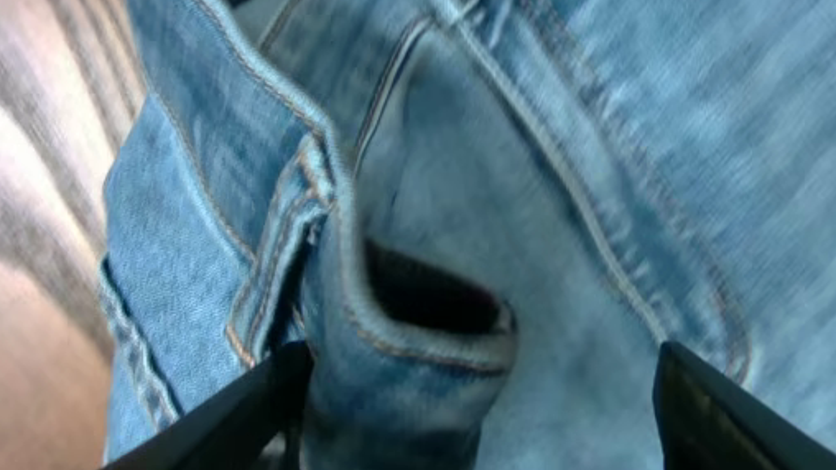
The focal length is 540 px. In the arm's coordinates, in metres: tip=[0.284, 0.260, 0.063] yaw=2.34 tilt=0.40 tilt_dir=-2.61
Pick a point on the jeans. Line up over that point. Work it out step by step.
Jeans: at (655, 114)
Where the gripper would land: (465, 276)
Gap right in the picture: about 0.062 m
Gap up in the picture: about 0.050 m
Picture right, in the arm's axes = (cos(yaw), sin(yaw)) = (cos(2.34), sin(2.34)) = (-0.696, 0.718)
Picture up, in the arm's axes = (-sin(yaw), cos(yaw)) = (-0.718, -0.696)
Move = gap right * picture right + gap up * picture up = 0.062 * (-0.696, 0.718) + 0.050 * (-0.718, -0.696) = (-0.079, 0.010) m
Goal = tip + move = (0.284, 0.260) + (-0.079, 0.010) = (0.205, 0.270) m
Distance to move = sqrt((-0.079)^2 + 0.010^2) = 0.080 m
Lined up before moving (within 0.02 m)? 0.080 >= 0.02, so no
